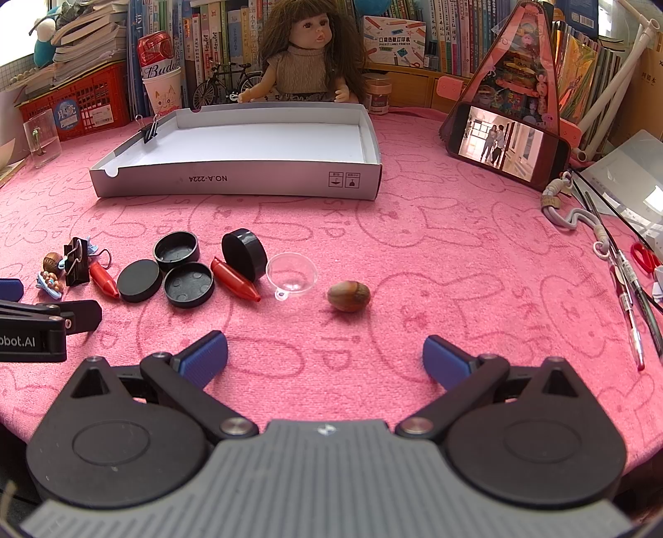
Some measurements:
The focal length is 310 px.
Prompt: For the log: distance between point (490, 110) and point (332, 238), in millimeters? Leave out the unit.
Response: 296

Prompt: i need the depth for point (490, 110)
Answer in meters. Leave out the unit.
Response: 0.328

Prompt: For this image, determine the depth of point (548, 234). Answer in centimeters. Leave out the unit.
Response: 24.6

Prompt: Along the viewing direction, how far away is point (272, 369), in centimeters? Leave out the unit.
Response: 14.9

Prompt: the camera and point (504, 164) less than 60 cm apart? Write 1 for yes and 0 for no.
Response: 1

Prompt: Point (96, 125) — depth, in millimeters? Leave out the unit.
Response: 499

